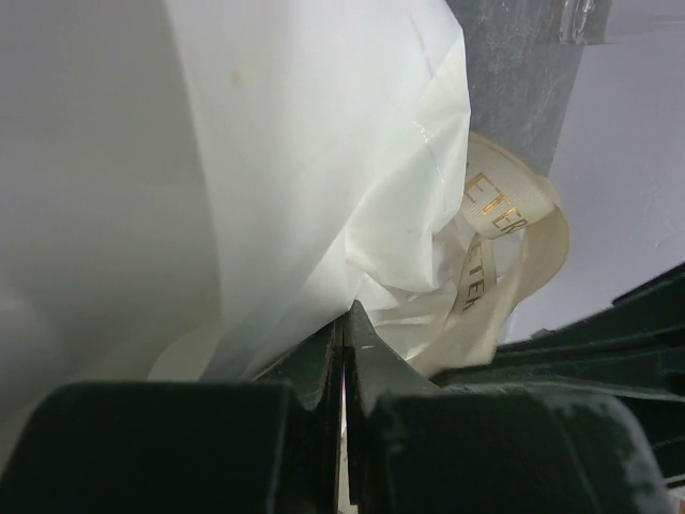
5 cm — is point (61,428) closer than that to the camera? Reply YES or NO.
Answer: YES
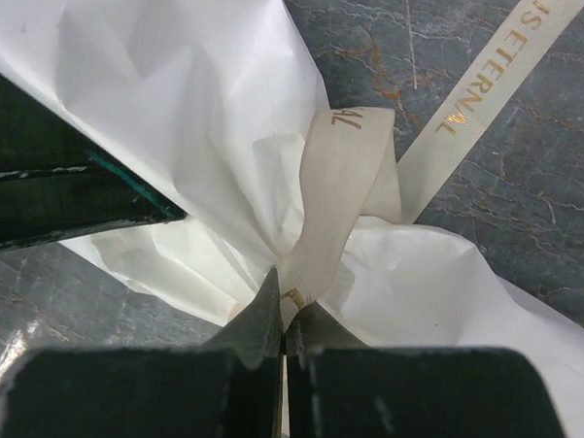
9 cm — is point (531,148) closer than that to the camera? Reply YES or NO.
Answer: NO
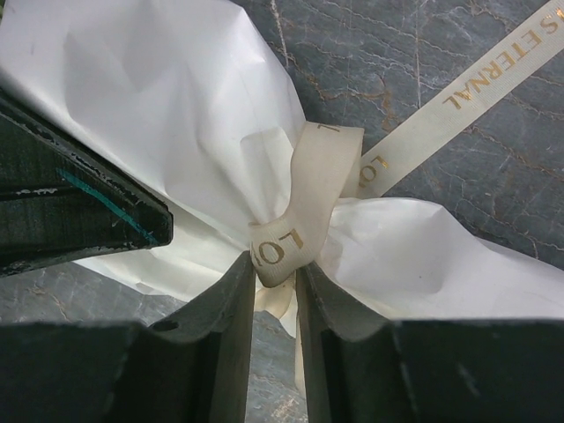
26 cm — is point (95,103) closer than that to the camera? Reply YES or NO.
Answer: YES
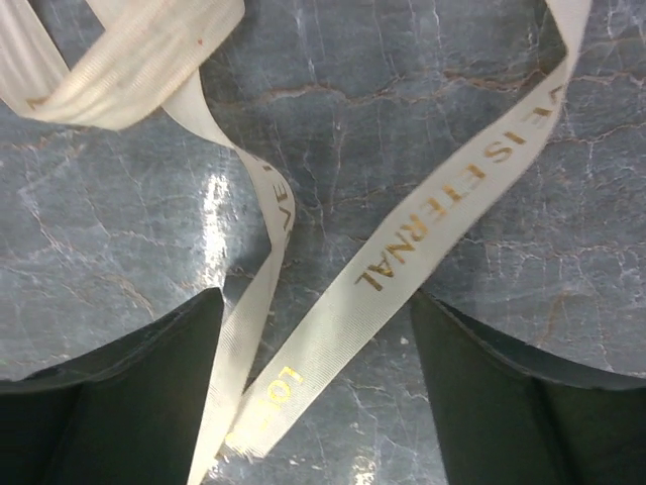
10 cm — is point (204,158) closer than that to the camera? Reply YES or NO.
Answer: NO
